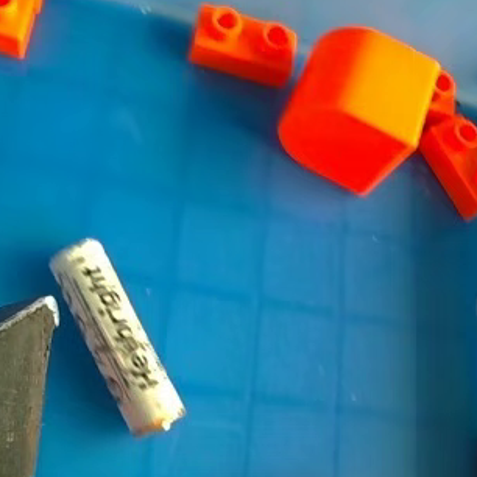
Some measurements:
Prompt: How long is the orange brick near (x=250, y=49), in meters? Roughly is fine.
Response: 0.03

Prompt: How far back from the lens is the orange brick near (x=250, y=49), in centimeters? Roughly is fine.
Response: 18

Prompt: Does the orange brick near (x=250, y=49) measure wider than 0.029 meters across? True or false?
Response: False

